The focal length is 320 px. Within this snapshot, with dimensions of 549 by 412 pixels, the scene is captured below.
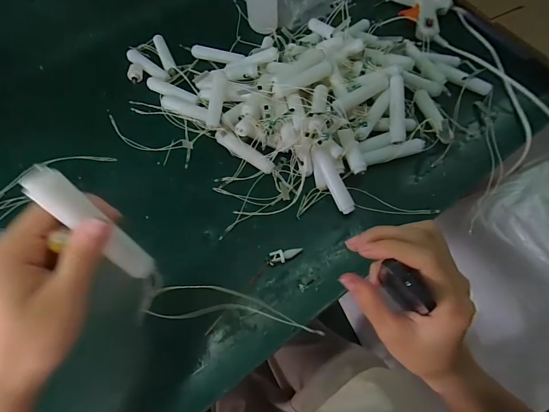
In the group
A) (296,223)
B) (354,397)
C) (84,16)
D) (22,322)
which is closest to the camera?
(22,322)

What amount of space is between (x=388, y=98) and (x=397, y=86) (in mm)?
17

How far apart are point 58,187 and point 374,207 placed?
0.331 m

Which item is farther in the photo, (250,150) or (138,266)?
(250,150)

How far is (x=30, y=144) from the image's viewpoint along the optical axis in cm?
46.6

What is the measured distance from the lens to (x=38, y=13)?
1.905ft

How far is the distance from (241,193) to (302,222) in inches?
3.44

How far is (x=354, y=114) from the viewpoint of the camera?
408 mm

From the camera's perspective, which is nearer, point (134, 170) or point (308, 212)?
point (308, 212)

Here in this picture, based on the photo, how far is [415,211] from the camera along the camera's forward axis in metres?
0.384

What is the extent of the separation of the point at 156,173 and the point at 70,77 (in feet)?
0.842

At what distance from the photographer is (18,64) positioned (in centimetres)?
51.6

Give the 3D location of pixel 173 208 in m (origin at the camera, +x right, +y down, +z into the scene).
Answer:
(-0.129, 0.003, 0.404)

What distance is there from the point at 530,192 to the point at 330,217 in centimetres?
23.6

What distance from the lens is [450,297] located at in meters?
0.186

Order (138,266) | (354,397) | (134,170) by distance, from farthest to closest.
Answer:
(354,397) > (134,170) > (138,266)

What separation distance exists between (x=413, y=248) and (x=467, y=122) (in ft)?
1.123

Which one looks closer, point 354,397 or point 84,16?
point 354,397

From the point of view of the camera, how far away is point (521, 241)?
39.5 centimetres

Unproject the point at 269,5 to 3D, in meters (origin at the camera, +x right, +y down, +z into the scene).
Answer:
(-0.008, -0.314, 0.495)

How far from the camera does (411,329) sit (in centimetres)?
20.6

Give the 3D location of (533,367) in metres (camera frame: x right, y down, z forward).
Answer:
(0.370, 0.231, 0.450)

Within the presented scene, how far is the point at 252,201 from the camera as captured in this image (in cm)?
39.8
